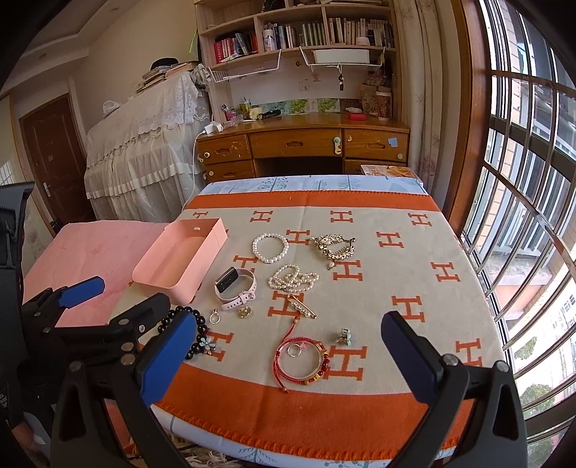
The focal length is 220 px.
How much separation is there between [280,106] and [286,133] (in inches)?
22.33

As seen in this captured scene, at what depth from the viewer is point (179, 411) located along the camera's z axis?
0.624ft

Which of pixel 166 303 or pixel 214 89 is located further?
pixel 214 89

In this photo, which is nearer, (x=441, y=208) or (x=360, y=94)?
(x=441, y=208)

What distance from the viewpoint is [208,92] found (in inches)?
44.23

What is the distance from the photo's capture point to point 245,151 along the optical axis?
1.12 metres

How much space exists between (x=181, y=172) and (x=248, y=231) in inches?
41.14

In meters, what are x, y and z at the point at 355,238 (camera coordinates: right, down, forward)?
(0.119, -0.016, 0.385)

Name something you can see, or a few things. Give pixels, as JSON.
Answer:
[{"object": "red cord bracelet", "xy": [301, 360]}]

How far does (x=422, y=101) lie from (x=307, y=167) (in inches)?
28.85

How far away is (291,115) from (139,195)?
1.26m

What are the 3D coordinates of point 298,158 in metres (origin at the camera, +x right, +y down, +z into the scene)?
(0.055, -0.498, 1.152)

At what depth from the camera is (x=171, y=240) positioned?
0.43 meters

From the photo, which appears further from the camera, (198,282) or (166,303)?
(198,282)

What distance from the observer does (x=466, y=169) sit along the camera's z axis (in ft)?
2.06

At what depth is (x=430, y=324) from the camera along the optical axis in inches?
9.48

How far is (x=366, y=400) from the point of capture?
0.618ft

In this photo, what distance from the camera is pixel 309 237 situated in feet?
1.34
